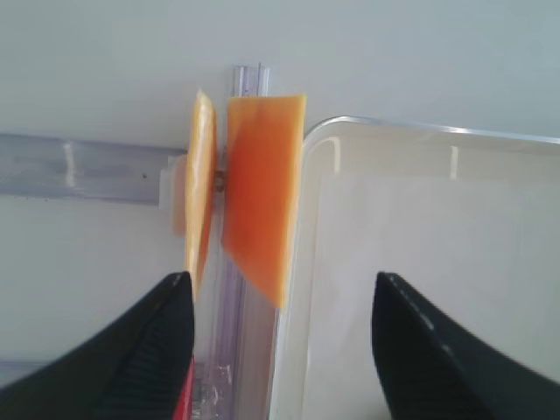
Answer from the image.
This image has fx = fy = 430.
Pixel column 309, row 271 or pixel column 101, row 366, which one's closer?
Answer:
Pixel column 101, row 366
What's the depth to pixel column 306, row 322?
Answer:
Roughly 27.9 centimetres
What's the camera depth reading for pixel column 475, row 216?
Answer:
Roughly 27.7 centimetres
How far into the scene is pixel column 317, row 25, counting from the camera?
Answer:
Roughly 24.7 centimetres
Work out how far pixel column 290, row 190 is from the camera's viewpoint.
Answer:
Roughly 17.3 centimetres
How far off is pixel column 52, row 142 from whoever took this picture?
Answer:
Roughly 24.4 centimetres
